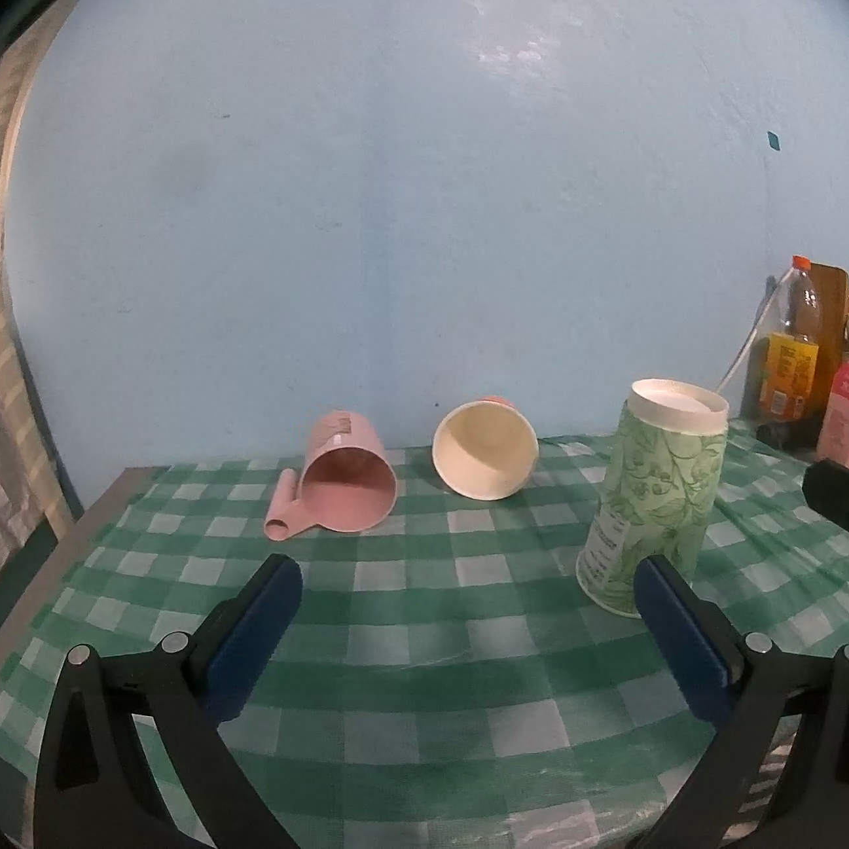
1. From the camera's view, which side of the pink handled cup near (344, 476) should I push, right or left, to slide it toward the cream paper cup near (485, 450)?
Left
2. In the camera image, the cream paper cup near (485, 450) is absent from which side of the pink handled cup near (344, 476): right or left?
Left
